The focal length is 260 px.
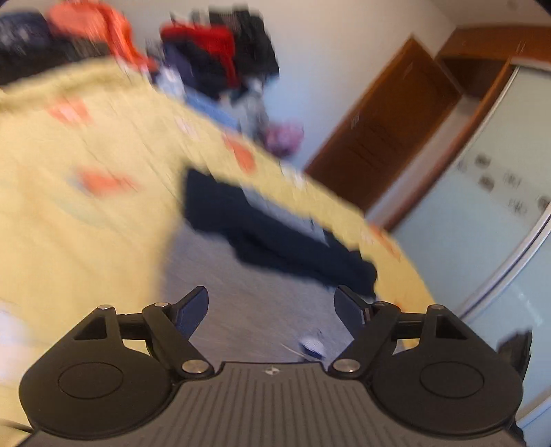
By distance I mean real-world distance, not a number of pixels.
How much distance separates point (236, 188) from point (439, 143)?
273.9 cm

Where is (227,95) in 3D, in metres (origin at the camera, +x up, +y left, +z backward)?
(0.982, 0.319, -1.687)

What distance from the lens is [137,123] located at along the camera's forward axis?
0.413 meters

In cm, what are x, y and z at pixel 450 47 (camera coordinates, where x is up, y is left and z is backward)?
(186.7, -183.5, -163.8)

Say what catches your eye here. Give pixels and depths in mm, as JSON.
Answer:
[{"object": "brown door", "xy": [389, 130], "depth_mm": 2321}, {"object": "yellow bedspread", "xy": [69, 213], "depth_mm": 201}, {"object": "grey garment", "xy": [248, 303], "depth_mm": 278}, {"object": "dark navy garment", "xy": [275, 237], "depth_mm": 386}]

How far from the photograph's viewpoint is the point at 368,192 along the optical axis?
8.889 feet

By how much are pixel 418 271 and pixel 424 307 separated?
0.718 m

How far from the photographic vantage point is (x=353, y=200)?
2.749 m

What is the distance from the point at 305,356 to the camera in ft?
0.860

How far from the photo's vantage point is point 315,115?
90.10 inches

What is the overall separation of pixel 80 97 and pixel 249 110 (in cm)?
157.3

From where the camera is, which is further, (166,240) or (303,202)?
(303,202)

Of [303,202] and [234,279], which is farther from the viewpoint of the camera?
[303,202]

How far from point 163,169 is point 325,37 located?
2341 mm

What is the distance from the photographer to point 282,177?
26.74 inches

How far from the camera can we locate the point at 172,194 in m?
0.338

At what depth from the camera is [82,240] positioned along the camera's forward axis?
0.643 ft

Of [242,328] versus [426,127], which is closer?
[242,328]
